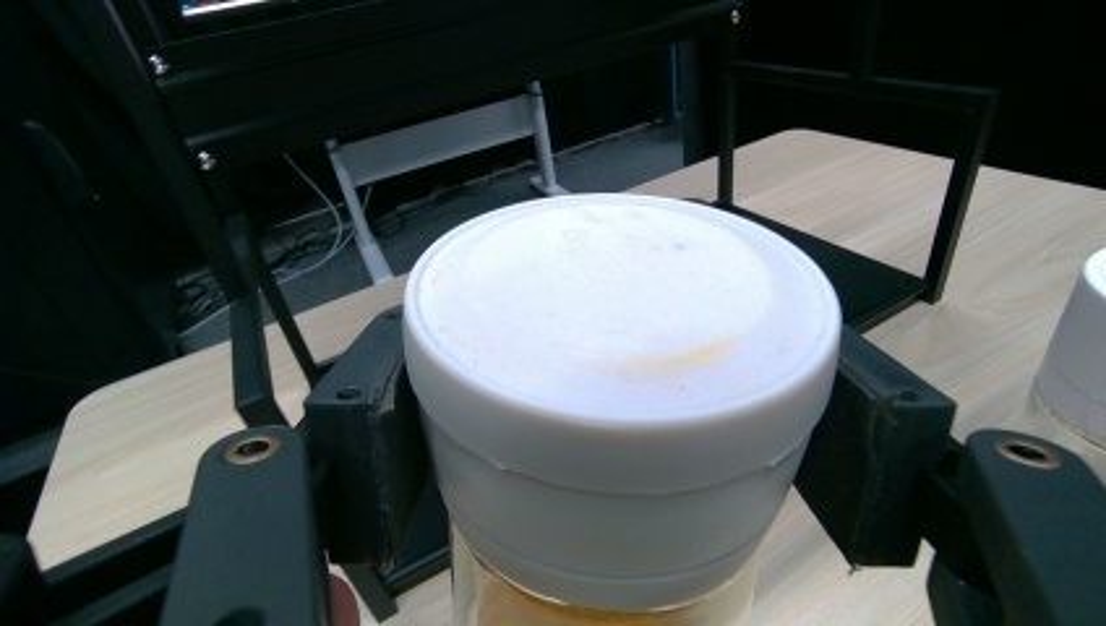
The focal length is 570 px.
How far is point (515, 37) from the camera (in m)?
0.36
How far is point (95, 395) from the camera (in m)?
0.44
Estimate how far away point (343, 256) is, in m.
2.00
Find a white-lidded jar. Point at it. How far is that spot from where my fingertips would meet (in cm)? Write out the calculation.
Where the fingertips would meet: pixel (601, 351), depth: about 11.4 cm
White-lidded jar: pixel (624, 319), depth: about 7.0 cm
Ahead = object depth - fingertip depth = 7.0 - 11.4 = -4.4 cm
Right of the fingertips: about -0.1 cm
Down from the fingertips: about -0.7 cm
Straight-line distance = sqrt(ahead^2 + right^2 + down^2) = sqrt((-4.4)^2 + (-0.1)^2 + (-0.7)^2) = 4.5 cm
